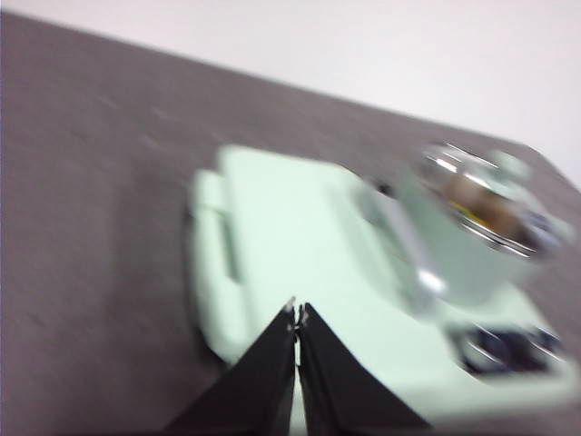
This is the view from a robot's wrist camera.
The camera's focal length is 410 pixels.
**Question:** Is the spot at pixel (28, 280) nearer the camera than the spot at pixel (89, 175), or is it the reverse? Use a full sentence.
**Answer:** The nearer to the camera, of the spot at pixel (28, 280) and the spot at pixel (89, 175), is the spot at pixel (28, 280).

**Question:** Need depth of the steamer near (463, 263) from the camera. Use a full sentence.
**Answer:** From the viewpoint of this photo, the steamer near (463, 263) is 15.2 inches away.

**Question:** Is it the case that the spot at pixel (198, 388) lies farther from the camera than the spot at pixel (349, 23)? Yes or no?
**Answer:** No

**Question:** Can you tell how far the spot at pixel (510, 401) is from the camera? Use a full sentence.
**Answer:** From the viewpoint of this photo, the spot at pixel (510, 401) is 14.2 inches away.

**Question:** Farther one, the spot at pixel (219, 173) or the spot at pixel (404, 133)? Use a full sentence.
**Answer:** Looking at the spot at pixel (219, 173) and the spot at pixel (404, 133), the one further back is the spot at pixel (404, 133).

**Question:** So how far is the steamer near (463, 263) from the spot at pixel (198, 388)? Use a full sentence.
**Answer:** The distance from the steamer near (463, 263) to the spot at pixel (198, 388) is 10.1 inches.

